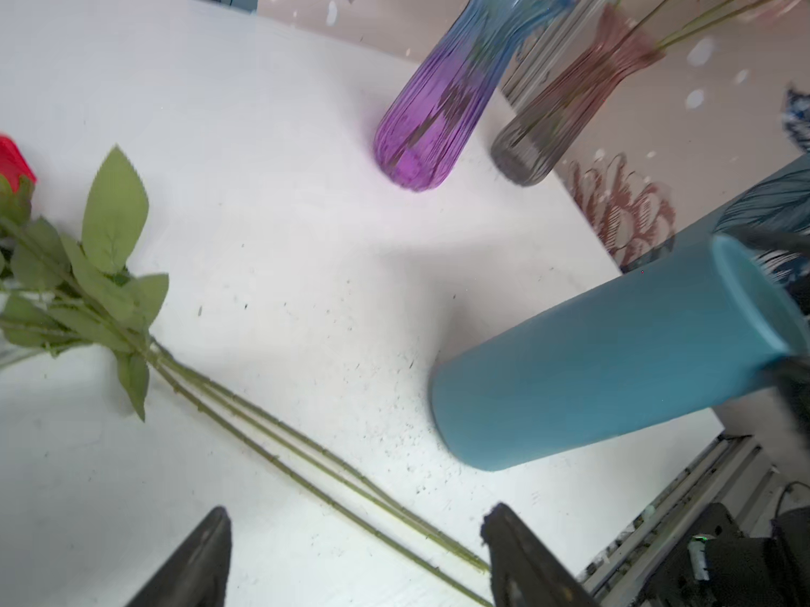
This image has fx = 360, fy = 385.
<question>Which would a vertical shutter slit moving right-to-left across the frame expose last, the teal cylinder vase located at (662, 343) or the leaf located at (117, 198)?</question>
<answer>the leaf</answer>
<question>To close the gap between the leaf and the teal cylinder vase by moving only the leaf, which way should the arm slide it in the image, left or right?</question>
<answer>right</answer>
<question>Scanning the photo from top to bottom, which of the leaf or the teal cylinder vase would you reach first?</question>
<answer>the leaf</answer>
